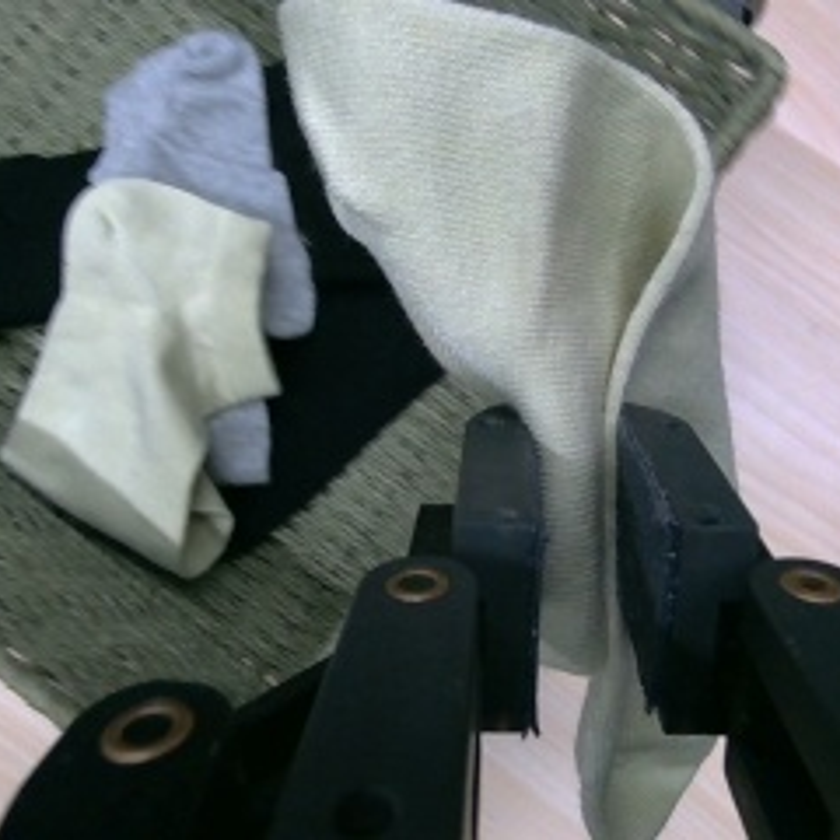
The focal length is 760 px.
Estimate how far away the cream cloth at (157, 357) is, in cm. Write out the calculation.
True size ~ 12.7 cm
Edges: (106, 535), (202, 202)
Size in the image = sqrt((202 - 106)**2 + (535 - 202)**2) = 347 px
Distance = focal length * true size / size in the image = 760 * 12.7 / 347 = 27.8 cm
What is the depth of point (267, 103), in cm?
32.1
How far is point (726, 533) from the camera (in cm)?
7.5
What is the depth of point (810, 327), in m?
0.320
